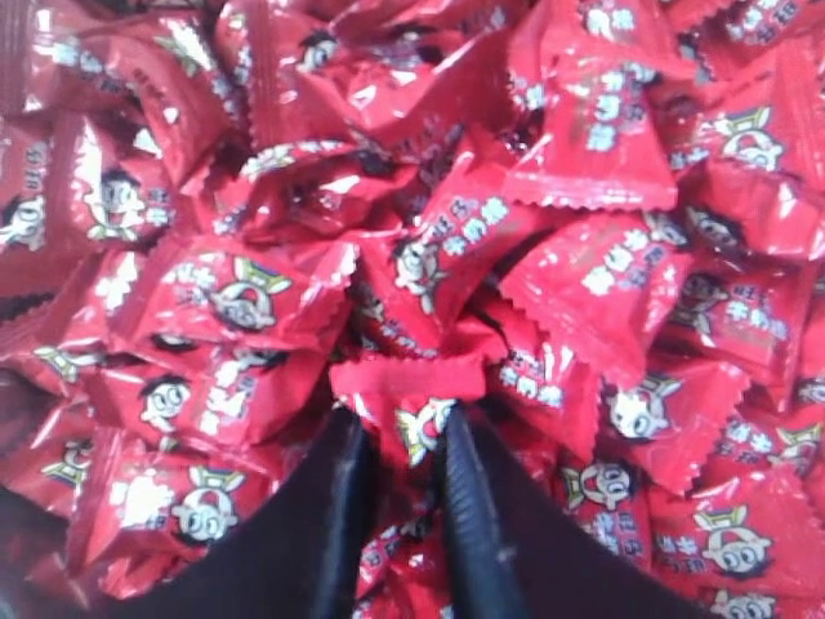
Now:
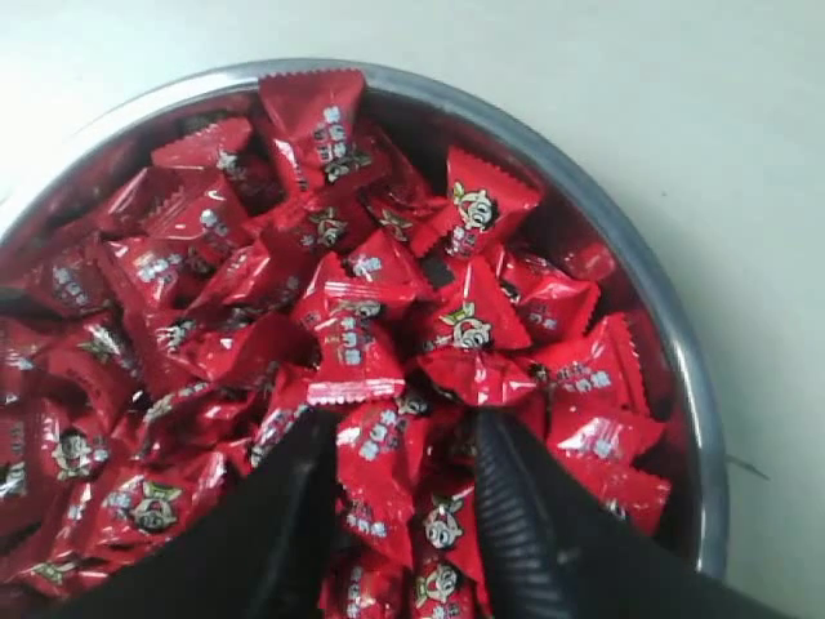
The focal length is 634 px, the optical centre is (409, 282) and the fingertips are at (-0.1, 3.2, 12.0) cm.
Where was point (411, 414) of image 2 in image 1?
[669, 243]
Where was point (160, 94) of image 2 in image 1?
out of view
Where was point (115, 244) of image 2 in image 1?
out of view
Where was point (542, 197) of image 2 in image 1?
out of view
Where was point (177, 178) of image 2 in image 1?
out of view
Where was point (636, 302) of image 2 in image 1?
out of view
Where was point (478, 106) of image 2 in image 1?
out of view
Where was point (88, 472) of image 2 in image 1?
[135, 237]
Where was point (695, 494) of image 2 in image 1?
out of view
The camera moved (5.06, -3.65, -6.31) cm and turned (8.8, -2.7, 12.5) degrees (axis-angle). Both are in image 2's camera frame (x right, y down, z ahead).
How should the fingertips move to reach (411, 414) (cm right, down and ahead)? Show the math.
Match in image 1: (669, 243)
Lens distortion: small
Without the rotation = (669, 243) rotated by (-8.8, 2.7, -12.5) degrees = (699, 280)
Parallax in x = 699 - 411 = 288 px
Pixels from centre = 699 - 409 = 290 px
Depth = (focal length × move right - pixels from centre × move ahead) / parallax = (634 × 5.06 - 290 × (-6.31)) / 288 = (3208.04 - (-1829.9)) / 288 = 5037.94 / 288 = 17.5 cm
Right of the camera = (x - centre x) × depth / focal length = (411 - 409) × 17.5 / 634 = 0.1 cm
Down from the camera = (y - centre y) × depth / focal length = (414 - 282) × 17.5 / 634 = 3.6 cm
Offset = (right, down, depth) - fingertips = (0.1, 3.6, 17.5) - (-0.1, 3.2, 12.0) = (0.2, 0.4, 5.5) cm
Between the fingers? no
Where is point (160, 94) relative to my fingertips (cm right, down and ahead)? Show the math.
Match in image 1: out of view, so can't triangulate
Depth by eye ≈ 19.3 cm
Right of the camera = (x - centre x) × depth / focal length = (160 - 409) × 19.3 / 634 = -7.6 cm
Down from the camera = (y - centre y) × depth / focal length = (94 - 282) × 19.3 / 634 = -5.7 cm
Offset = (right, down, depth) - fingertips = (-7.6, -5.7, 19.3) - (-0.1, 3.2, 12.0) = (-7.5, -8.9, 7.3) cm
Between the fingers? no
